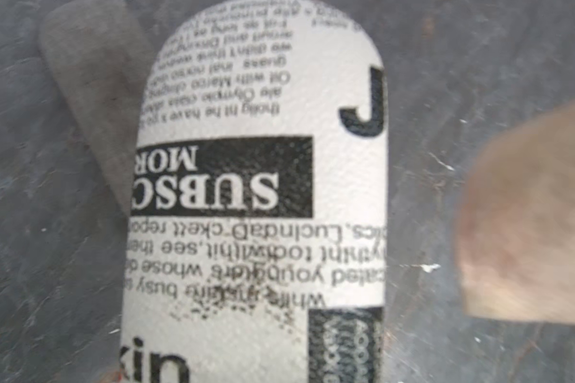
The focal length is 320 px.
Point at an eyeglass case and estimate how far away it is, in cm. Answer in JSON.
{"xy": [252, 246], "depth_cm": 6.5}
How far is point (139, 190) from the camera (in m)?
0.080
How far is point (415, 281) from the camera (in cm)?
24.2
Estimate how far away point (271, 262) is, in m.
0.065
